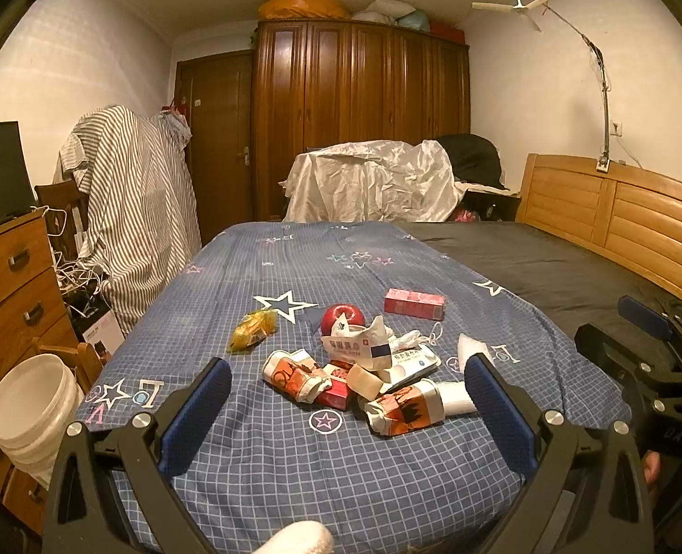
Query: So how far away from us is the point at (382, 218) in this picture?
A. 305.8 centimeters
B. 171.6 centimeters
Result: B. 171.6 centimeters
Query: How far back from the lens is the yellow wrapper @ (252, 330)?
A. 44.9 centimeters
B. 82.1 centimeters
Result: A. 44.9 centimeters
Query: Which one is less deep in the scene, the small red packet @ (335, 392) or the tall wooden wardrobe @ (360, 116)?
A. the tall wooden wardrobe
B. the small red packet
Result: B. the small red packet
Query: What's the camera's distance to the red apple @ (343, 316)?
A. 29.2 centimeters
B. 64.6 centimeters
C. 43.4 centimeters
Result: C. 43.4 centimeters
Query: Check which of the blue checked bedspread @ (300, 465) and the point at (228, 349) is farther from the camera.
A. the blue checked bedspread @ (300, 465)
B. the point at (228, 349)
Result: B. the point at (228, 349)
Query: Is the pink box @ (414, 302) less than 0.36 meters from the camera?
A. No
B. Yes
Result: A. No
